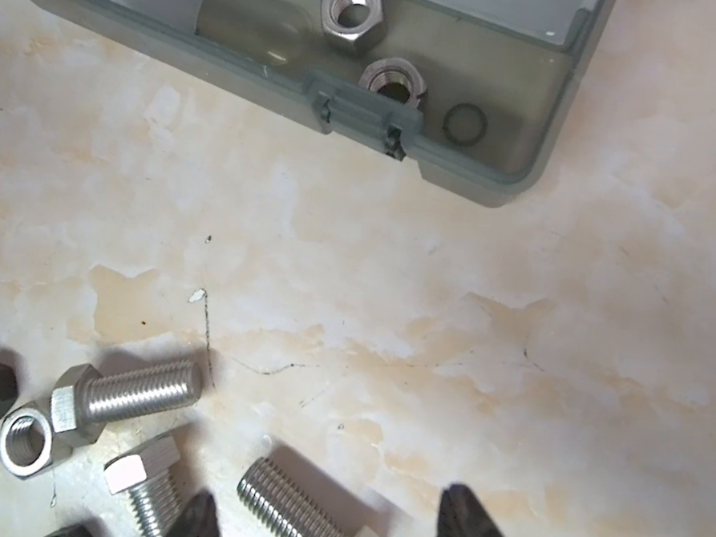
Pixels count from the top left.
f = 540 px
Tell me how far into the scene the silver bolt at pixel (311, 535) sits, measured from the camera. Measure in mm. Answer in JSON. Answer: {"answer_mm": 180}
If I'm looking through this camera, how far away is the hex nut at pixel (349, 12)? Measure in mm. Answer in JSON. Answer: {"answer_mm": 209}
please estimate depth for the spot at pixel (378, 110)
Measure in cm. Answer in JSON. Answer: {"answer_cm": 15.7}
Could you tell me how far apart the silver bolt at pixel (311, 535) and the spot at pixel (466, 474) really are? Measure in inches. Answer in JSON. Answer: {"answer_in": 2.1}
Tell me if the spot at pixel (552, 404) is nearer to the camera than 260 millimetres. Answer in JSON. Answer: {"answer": true}
